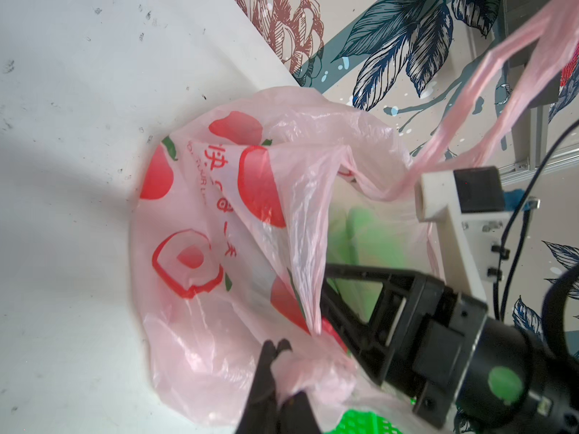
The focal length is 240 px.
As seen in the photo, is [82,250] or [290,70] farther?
[290,70]

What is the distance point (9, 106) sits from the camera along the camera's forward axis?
152 mm

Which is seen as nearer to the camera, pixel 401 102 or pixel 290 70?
pixel 290 70

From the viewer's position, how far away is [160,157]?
212mm

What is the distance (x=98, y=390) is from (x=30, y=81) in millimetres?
211

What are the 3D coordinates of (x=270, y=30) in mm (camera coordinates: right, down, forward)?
(-40, -360, 494)

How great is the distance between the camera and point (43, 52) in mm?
176

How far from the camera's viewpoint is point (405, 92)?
2.025ft

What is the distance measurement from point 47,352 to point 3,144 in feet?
0.419

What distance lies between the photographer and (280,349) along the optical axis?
86 millimetres

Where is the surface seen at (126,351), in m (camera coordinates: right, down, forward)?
(-0.121, 0.093, 0.174)

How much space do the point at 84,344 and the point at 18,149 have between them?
12.9cm

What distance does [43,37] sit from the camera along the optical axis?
0.584 feet

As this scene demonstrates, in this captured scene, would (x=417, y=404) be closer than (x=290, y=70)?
Yes

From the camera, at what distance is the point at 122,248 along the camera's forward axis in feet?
0.614

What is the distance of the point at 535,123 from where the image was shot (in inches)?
24.75

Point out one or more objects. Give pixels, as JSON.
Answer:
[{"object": "bag", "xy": [214, 225]}]

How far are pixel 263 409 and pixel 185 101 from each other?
11.89 inches
